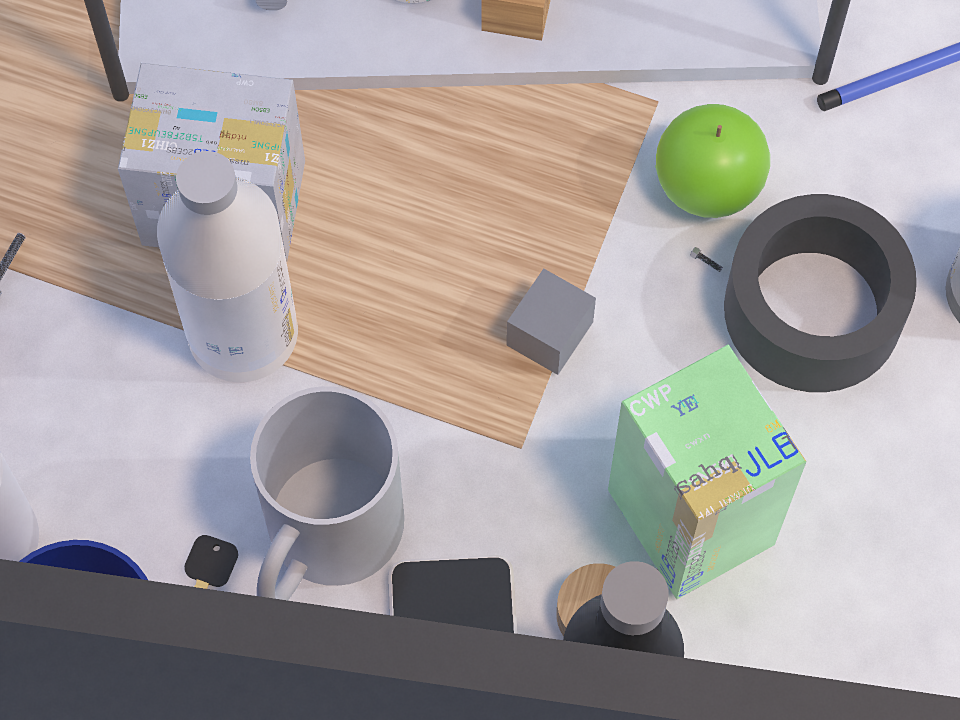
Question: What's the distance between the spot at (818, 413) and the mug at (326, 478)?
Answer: The vector from the spot at (818, 413) to the mug at (326, 478) has a length of 0.29 meters.

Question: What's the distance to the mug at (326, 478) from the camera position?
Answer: Along the camera's viewing axis, the mug at (326, 478) is 1.27 meters out.

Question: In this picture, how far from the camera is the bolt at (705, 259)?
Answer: The depth of the bolt at (705, 259) is 1.33 meters.

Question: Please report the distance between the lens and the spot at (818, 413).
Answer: The spot at (818, 413) is at a depth of 1.29 meters.

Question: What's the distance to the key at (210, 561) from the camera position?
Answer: From where the picture was taken, the key at (210, 561) is about 1.26 meters away.

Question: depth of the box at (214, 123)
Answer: The camera sees the box at (214, 123) at a depth of 1.26 meters.

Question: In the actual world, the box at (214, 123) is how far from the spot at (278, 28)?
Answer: Going straight from the box at (214, 123) to the spot at (278, 28) covers 0.14 meters.

